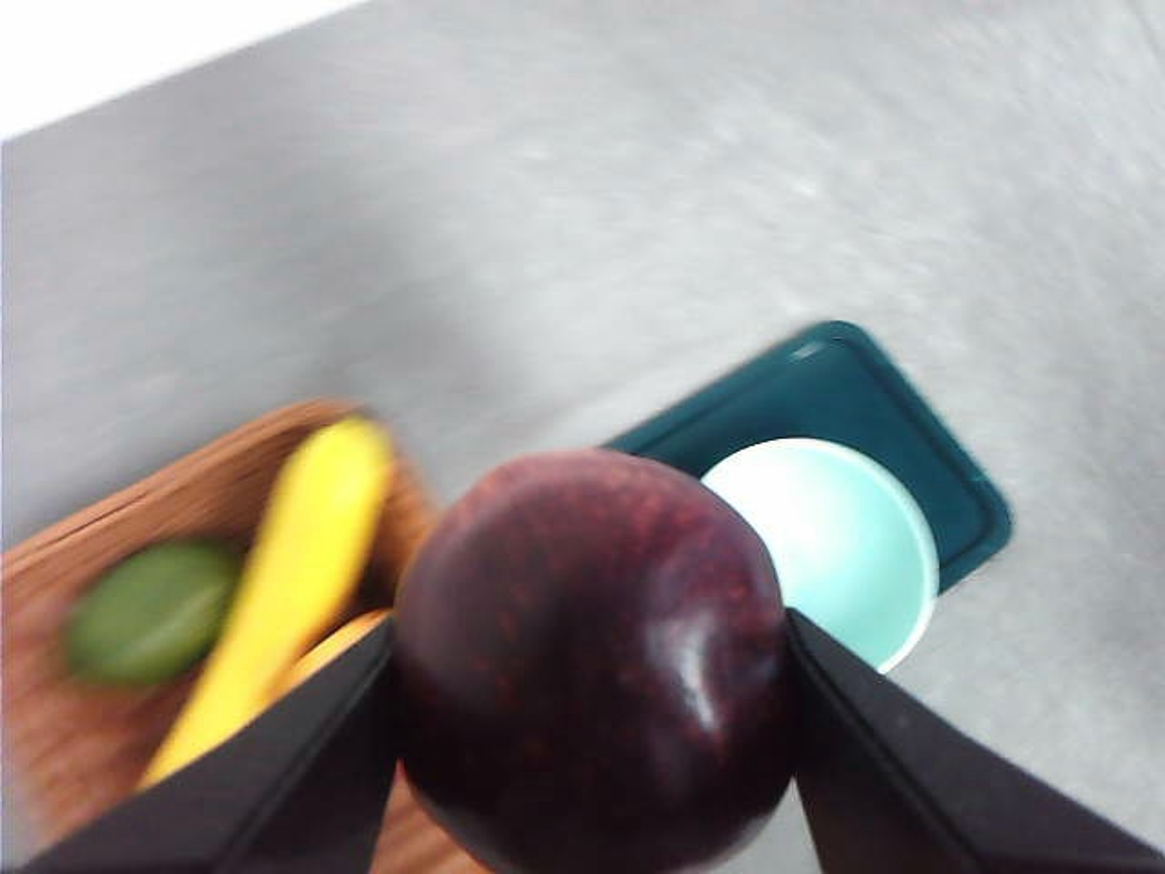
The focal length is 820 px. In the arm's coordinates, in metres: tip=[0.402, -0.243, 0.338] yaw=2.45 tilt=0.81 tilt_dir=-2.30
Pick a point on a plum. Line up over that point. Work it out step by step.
Plum: pixel (594, 656)
Going straight down, the gripper lands at: (603, 636)
Error right in the image ~ -0.002 m
Error up in the image ~ -0.009 m
Image right, in the arm's axes = (cos(yaw), sin(yaw)) = (cos(2.45), sin(2.45)) = (-0.770, 0.638)
Image up, in the arm's axes = (-sin(yaw), cos(yaw)) = (-0.638, -0.770)
Move = error right * image right + error up * image up = -0.002 * (-0.770, 0.638) + (-0.009) * (-0.638, -0.770) = (0.007, 0.006) m
Goal = tip + move = (0.402, -0.243) + (0.007, 0.006) = (0.409, -0.237) m
Distance to move = sqrt(0.007**2 + 0.006**2) = 0.009 m
Lined up before the move (within 0.02 m)? 0.009 < 0.02, so yes
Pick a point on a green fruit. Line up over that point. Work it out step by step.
Green fruit: pixel (150, 609)
Going straight down, the gripper lands at: (603, 636)
Error right in the image ~ -0.186 m
Error up in the image ~ 0.064 m
Image right, in the arm's axes = (cos(yaw), sin(yaw)) = (cos(2.45), sin(2.45)) = (-0.770, 0.638)
Image up, in the arm's axes = (-sin(yaw), cos(yaw)) = (-0.638, -0.770)
Move = error right * image right + error up * image up = -0.186 * (-0.770, 0.638) + 0.064 * (-0.638, -0.770) = (0.102, -0.168) m
Goal = tip + move = (0.402, -0.243) + (0.102, -0.168) = (0.504, -0.411) m
Distance to move = sqrt(0.102**2 + (-0.168)**2) = 0.197 m
Lined up before the move (within 0.02 m)? 0.197 >= 0.02, so no
